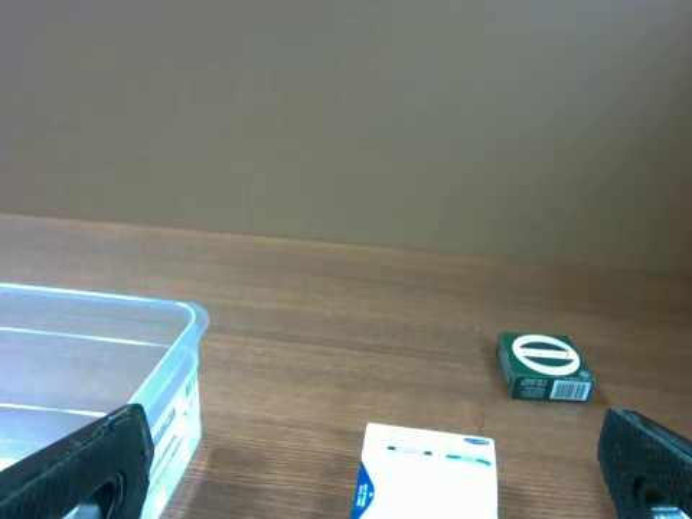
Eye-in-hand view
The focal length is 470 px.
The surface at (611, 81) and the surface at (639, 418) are 52.7 centimeters apart.
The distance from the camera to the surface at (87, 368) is 30.6 centimeters.
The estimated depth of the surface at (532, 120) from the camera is 52.4 centimeters.
